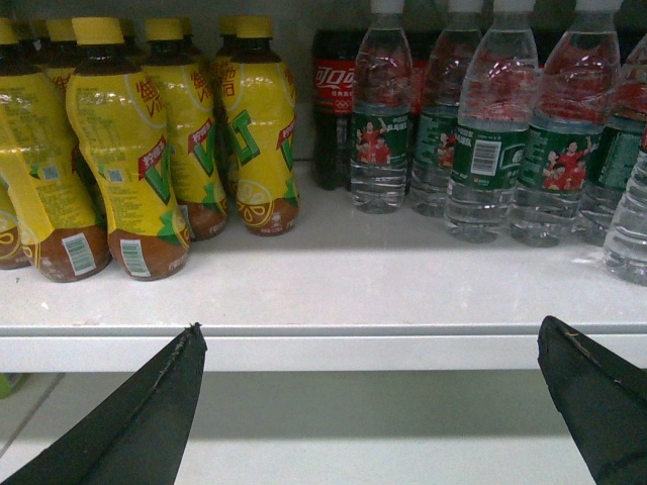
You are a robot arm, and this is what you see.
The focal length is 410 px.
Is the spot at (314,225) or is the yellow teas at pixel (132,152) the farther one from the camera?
It's the spot at (314,225).
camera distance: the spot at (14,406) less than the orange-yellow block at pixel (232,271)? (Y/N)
No orange-yellow block in view, so I can't say.
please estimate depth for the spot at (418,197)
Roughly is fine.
Approximately 46 centimetres.
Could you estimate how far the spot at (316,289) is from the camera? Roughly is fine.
35 centimetres, roughly.
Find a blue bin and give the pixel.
The camera can't see the blue bin from here.
